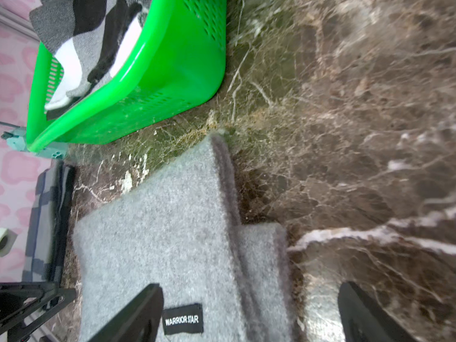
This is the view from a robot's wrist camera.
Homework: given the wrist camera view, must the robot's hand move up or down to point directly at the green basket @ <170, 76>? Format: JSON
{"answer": "up"}

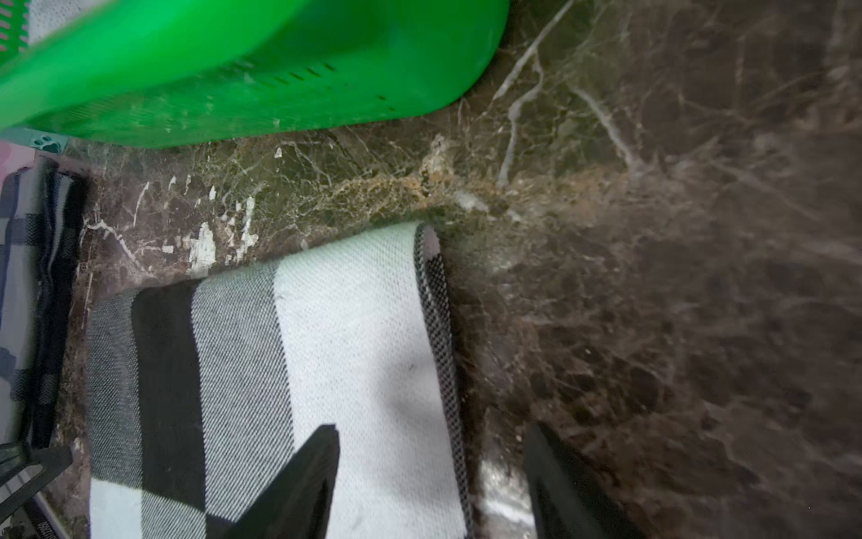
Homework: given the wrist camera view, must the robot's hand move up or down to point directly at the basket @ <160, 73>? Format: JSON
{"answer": "up"}

